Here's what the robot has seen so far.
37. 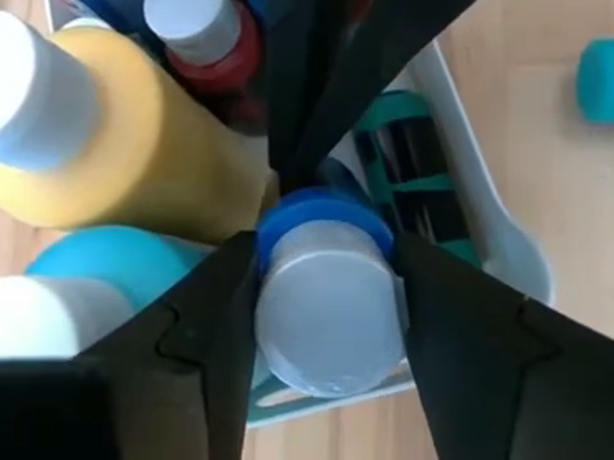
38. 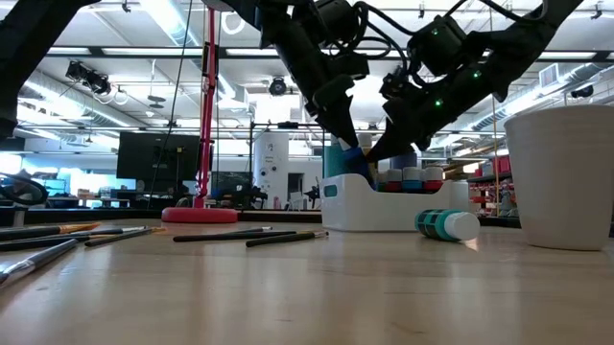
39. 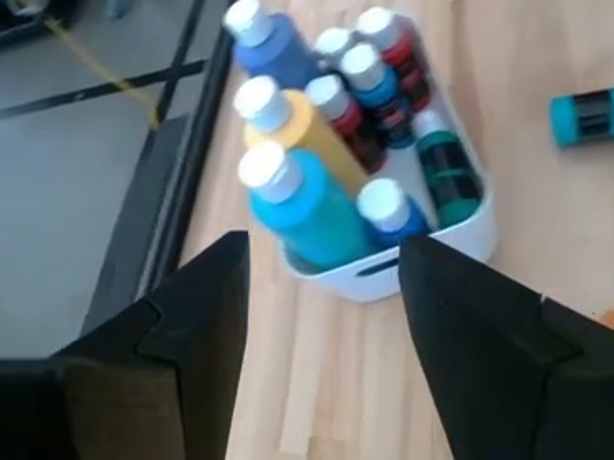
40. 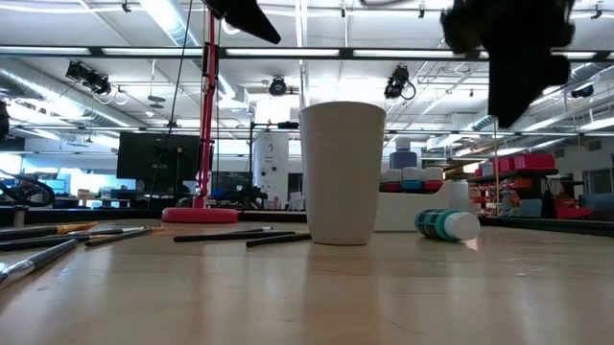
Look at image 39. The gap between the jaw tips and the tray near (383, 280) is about 10 in.
